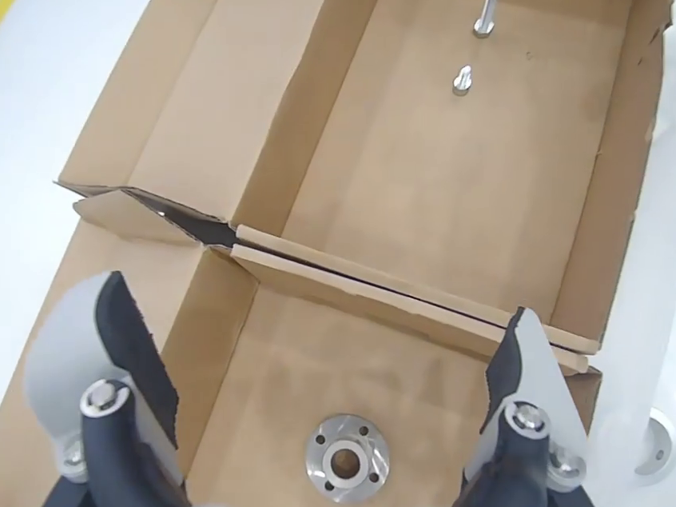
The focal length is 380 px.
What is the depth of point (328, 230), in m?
0.292
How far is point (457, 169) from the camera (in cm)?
28.5
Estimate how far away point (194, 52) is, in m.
0.388
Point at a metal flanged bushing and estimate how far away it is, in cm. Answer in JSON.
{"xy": [347, 450], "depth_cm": 24.9}
